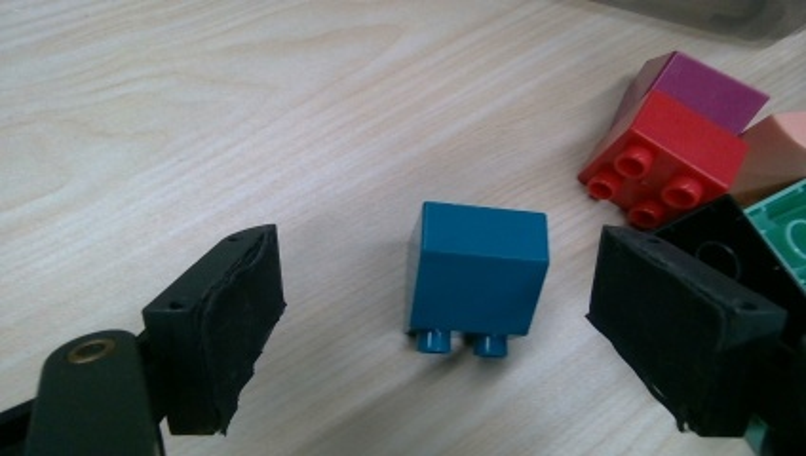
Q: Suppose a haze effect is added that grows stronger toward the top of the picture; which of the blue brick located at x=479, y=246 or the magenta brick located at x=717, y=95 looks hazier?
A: The magenta brick
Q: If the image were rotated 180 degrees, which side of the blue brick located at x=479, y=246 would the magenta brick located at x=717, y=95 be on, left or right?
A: Left
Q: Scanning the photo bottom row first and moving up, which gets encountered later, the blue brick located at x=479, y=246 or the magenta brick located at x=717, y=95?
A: The magenta brick
